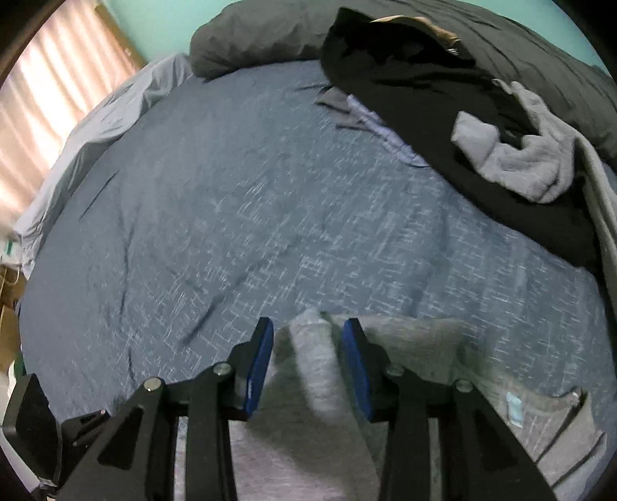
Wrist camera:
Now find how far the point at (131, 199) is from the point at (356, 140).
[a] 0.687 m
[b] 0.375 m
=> [b]
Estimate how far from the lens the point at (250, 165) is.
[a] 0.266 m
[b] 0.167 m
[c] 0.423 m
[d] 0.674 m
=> [a]
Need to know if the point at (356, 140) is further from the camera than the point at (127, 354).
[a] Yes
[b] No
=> [a]
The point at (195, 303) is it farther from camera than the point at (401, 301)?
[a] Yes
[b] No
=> [a]
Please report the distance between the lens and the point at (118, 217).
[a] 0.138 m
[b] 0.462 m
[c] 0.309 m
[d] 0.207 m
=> [c]
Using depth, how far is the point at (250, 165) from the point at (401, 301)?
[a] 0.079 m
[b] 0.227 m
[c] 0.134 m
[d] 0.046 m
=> [b]
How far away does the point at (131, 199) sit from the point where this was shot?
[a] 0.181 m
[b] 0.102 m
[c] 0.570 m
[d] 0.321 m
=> [d]
